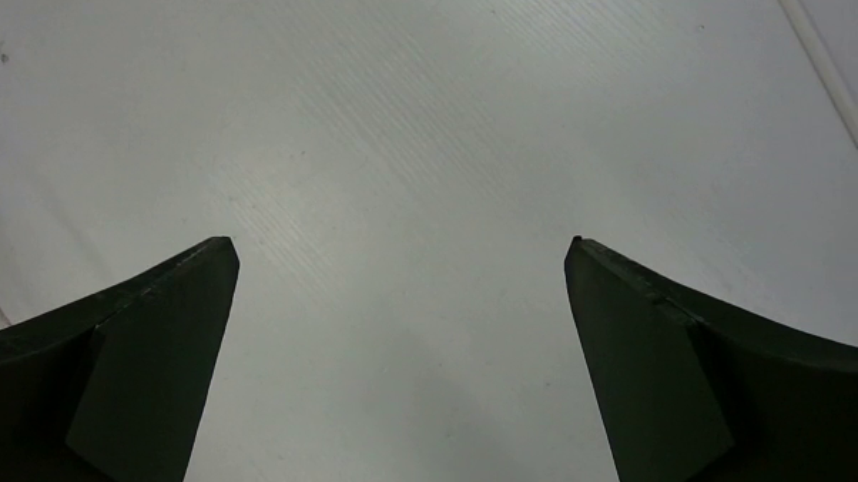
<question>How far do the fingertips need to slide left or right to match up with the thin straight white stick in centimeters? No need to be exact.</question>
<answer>21 right</answer>
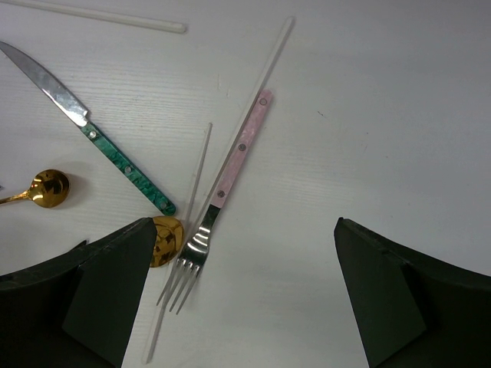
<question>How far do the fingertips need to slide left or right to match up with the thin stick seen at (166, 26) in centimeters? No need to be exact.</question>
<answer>7 left</answer>
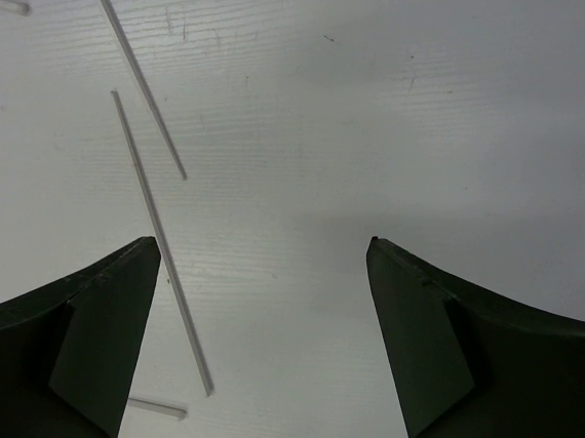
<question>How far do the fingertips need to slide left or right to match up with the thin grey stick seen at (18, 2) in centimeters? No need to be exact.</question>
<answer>16 left</answer>
